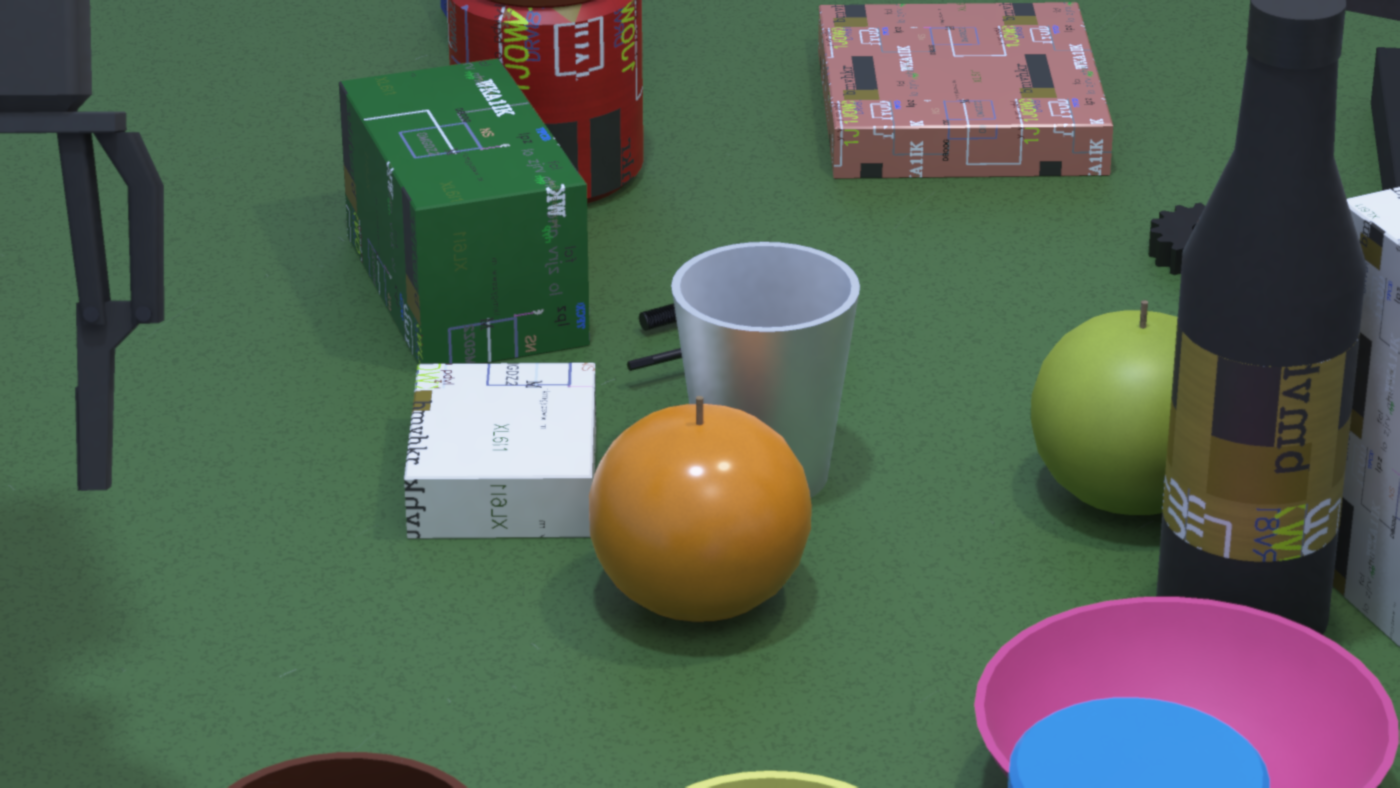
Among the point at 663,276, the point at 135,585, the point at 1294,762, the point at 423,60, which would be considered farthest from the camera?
the point at 423,60

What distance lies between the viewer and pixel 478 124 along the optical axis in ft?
4.53

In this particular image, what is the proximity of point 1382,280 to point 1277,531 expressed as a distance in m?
0.09

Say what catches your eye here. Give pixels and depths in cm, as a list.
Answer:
- box (501, 451): 125.3 cm

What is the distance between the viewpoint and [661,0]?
166.6 centimetres

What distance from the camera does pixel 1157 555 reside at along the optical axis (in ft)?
4.07

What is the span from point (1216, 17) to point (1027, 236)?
24.9cm

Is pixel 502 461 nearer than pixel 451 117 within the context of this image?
Yes

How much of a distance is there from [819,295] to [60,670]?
1.007 feet

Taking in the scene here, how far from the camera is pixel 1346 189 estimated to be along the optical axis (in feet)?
4.89

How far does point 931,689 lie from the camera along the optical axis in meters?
1.17

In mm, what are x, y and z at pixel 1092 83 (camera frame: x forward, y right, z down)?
(1526, 173, -136)

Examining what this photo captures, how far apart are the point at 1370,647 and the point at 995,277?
29.0 cm

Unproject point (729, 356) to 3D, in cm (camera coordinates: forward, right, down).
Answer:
(123.0, 1.0, -1.3)

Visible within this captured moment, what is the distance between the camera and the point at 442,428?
49.88 inches

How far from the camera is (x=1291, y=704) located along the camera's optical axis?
113.6 cm

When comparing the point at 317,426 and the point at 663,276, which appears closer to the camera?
the point at 317,426

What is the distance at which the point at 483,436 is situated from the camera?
1262 mm
